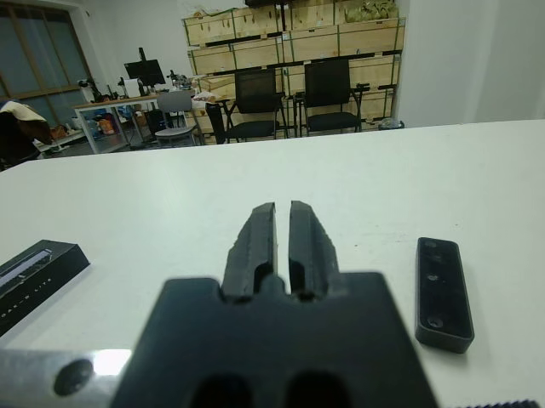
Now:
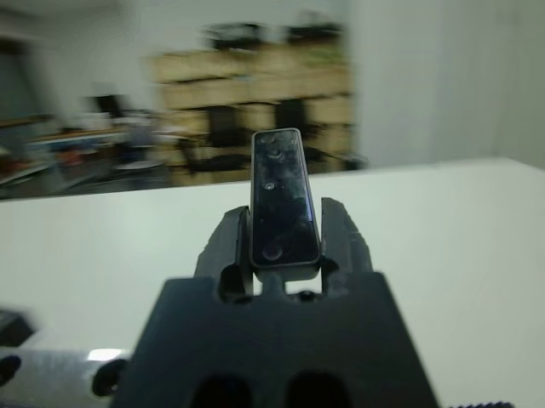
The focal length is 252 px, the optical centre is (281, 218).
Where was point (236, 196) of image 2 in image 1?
[274, 151]
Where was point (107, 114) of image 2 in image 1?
[140, 80]
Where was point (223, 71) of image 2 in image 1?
[254, 30]
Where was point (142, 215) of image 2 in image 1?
[182, 167]
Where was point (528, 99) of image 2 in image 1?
out of view
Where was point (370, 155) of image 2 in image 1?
[409, 121]
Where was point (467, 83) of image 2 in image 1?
[525, 41]
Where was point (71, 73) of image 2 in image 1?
[103, 39]
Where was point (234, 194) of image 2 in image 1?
[272, 149]
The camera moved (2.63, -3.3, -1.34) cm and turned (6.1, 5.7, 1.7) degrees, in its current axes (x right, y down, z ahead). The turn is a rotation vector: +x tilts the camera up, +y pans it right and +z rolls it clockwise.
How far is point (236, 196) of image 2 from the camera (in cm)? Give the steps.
Same point in image 1: (274, 151)
Lens distortion: small
Without the rotation = (274, 151) rotated by (-6.1, -5.7, -1.7) degrees = (248, 179)
Shift in y = 179 − 196 = -17 px
Pixels from centre = 179 − 218 = -39 px
Depth = (focal length × move down − pixels from centre × move ahead) ÷ shift = (252 × (-3.3) − (-39) × (-1.34)) ÷ (-17) = (-831.6 − 52.26) ÷ (-17) = -883.86 ÷ (-17) = 52.0 cm
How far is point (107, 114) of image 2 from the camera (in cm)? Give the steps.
Same point in image 1: (140, 80)
Lens distortion: small
Without the rotation = (140, 80) rotated by (-6.1, -5.7, -1.7) degrees = (110, 110)
Shift in y = 110 − 114 = -4 px, too small to triangulate
Depth by eye ≈ 287.2 cm
